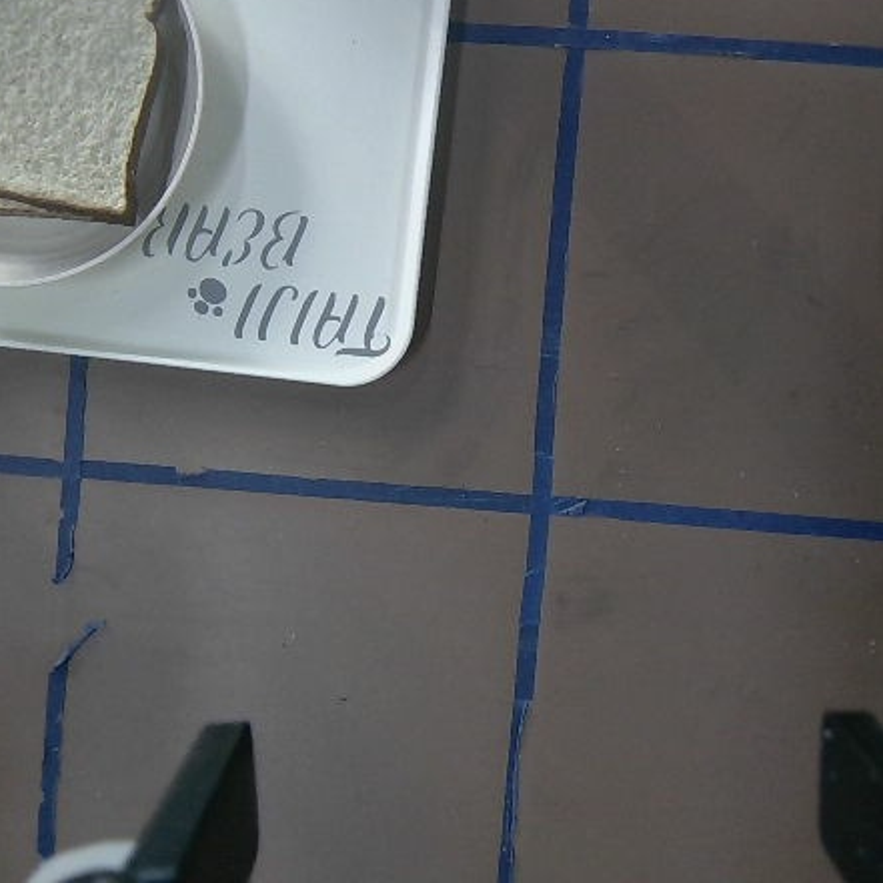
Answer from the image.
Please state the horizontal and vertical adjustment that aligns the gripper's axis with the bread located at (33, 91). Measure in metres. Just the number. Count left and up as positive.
(0.220, 0.181)
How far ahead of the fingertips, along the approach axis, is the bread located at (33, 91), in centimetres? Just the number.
30.5
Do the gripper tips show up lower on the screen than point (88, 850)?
no
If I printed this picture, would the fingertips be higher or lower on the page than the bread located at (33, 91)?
lower
